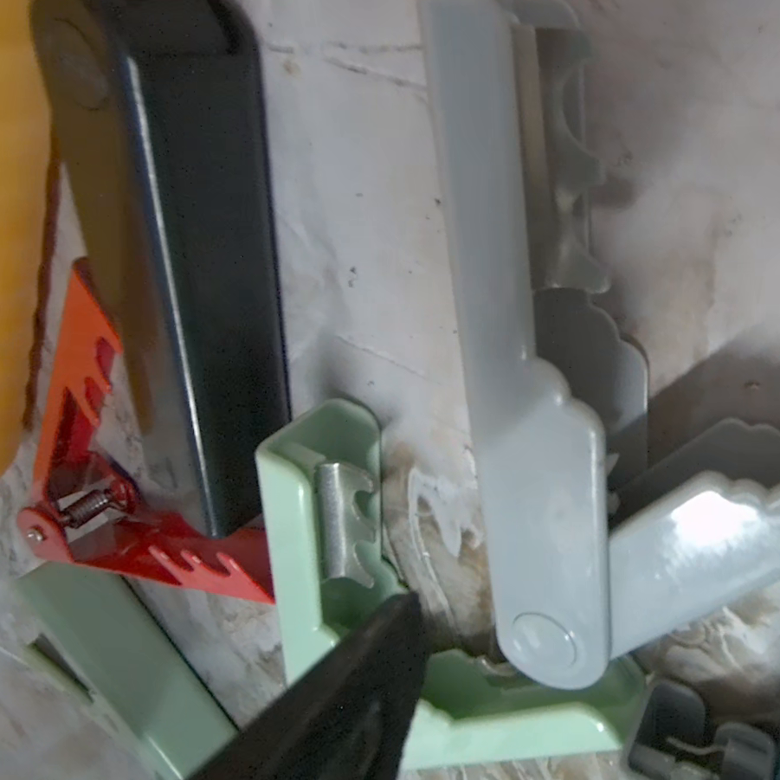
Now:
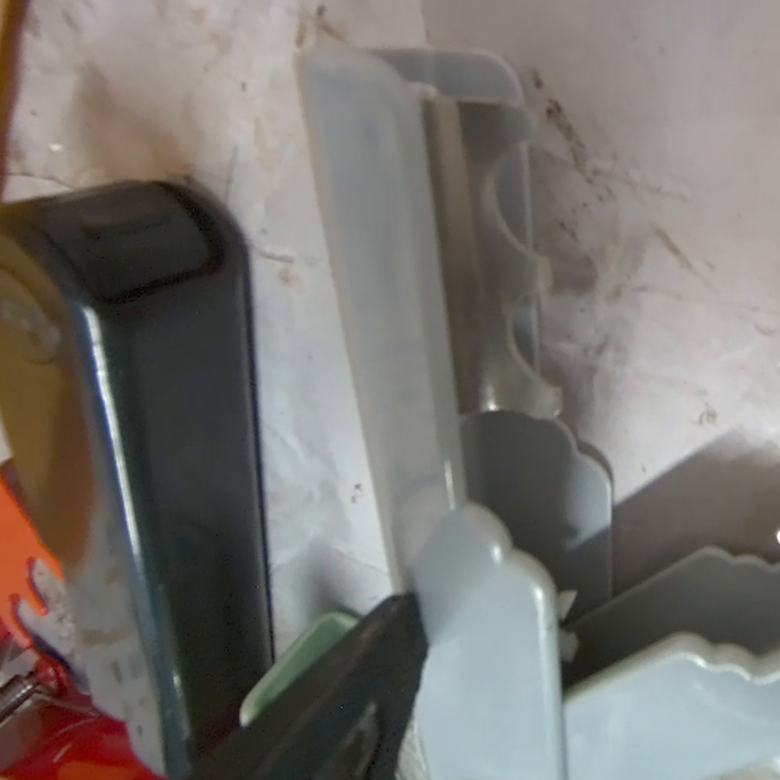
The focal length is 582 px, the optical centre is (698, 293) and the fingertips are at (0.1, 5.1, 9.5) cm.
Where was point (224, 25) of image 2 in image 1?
out of view
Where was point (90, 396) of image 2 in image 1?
[132, 142]
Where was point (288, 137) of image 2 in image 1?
out of view
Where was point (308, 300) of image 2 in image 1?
[308, 88]
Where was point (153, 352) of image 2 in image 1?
[182, 109]
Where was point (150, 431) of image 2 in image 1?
[183, 191]
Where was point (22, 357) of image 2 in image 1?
[79, 106]
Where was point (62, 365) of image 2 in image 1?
[110, 112]
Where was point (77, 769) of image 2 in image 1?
[146, 557]
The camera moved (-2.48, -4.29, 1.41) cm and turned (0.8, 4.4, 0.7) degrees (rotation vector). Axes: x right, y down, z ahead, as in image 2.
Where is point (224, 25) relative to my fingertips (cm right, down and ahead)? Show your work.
Same point in image 1: out of view, so can't triangulate
Estimated depth ≈ 9.8 cm
Right of the camera ≈ -8.0 cm
Down from the camera ≈ -4.2 cm
Offset = (right, down, depth) - fingertips = (-8.0, -4.2, 9.8) - (0.1, 5.1, 9.5) = (-8.1, -9.3, 0.3) cm
Would the fingertips close on that exact spot? no
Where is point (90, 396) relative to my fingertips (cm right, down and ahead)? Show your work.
Same point in image 1: (132, 142)
Lens distortion: small
Corrected for the turn = (132, 142) rotated by (-0.8, -4.4, -0.7) degrees = (38, 146)
Shift in y = 146 - 396 = -250 px
Pixels from centre = 146 - 293 = -147 px
Depth = (focal length · move down - pixels from centre · move ahead) / shift = (582 · (-4.29) - (-147) · 1.41) / (-250) = (-2496.78 - (-207.27)) / (-250) = -2289.51 / (-250) = 9.2 cm
Right of the camera = (x - centre x) · depth / focal length = (90 - 698) · 9.2 / 582 = -9.6 cm
Down from the camera = (y - centre y) · depth / focal length = (396 - 293) · 9.2 / 582 = 1.6 cm
Offset = (right, down, depth) - fingertips = (-9.6, 1.6, 9.2) - (0.1, 5.1, 9.5) = (-9.7, -3.5, -0.3) cm
Would the fingertips close on that exact spot? no
